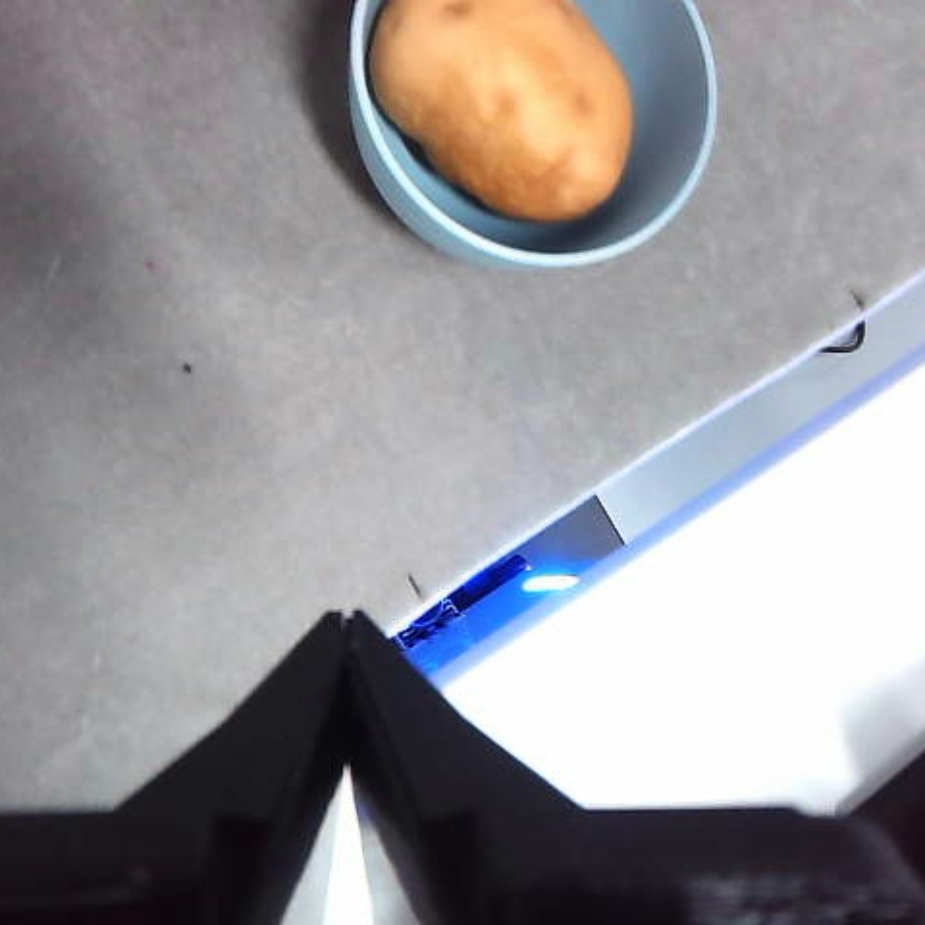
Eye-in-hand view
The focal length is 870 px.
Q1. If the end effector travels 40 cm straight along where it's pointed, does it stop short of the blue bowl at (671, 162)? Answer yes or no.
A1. no

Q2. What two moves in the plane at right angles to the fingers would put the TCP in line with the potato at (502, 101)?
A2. right 4.7 cm, up 8.1 cm

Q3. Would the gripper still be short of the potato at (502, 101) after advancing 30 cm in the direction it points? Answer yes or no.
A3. no

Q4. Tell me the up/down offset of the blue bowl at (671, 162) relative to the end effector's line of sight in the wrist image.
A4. up 6.3 cm

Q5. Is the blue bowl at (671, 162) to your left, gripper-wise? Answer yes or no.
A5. no

